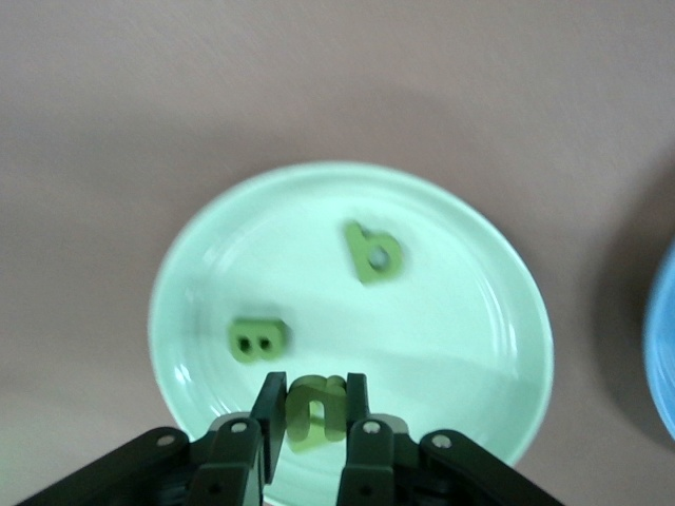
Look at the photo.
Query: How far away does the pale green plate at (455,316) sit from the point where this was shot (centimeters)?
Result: Roughly 20.8 cm
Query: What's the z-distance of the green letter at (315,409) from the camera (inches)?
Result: Roughly 5.9 in
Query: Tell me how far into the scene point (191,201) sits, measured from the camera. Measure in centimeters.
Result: Roughly 21.6 cm
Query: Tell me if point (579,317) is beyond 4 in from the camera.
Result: Yes
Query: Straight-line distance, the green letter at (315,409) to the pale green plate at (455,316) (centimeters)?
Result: Roughly 9.2 cm
